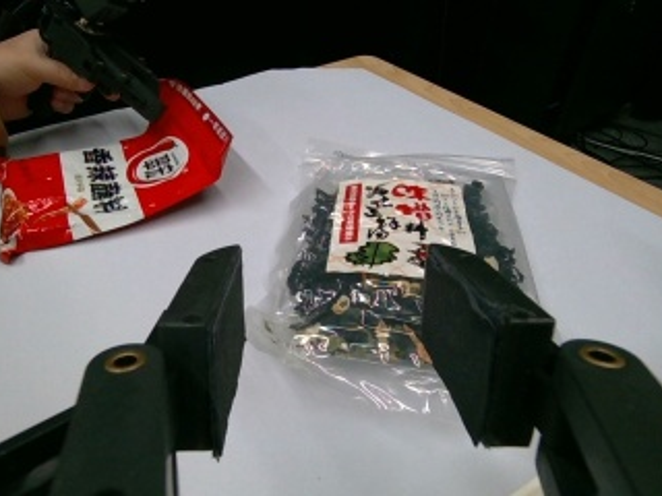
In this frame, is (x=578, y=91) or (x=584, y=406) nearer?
(x=584, y=406)

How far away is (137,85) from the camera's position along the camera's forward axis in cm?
40.7

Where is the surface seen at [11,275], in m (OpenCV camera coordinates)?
(-0.242, 0.021, 0.320)

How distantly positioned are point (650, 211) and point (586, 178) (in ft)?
0.20

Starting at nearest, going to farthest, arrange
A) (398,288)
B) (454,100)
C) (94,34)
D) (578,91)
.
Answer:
(398,288) → (94,34) → (454,100) → (578,91)

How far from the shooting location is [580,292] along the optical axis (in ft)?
1.06

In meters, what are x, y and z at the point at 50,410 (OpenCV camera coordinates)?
(-0.161, 0.093, 0.244)

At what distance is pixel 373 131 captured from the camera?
489 mm

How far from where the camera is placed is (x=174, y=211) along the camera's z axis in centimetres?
37.9

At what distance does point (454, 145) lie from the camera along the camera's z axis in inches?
18.47

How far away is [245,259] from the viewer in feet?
1.11

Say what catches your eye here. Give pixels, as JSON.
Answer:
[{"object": "clear seaweed bag", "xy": [400, 257]}]

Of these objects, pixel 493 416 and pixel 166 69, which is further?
pixel 166 69

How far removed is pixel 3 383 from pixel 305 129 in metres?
0.36

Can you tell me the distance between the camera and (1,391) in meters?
0.25

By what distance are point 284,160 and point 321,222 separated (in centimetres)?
12.8

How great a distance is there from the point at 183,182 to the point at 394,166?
186 mm

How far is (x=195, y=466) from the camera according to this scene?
226mm
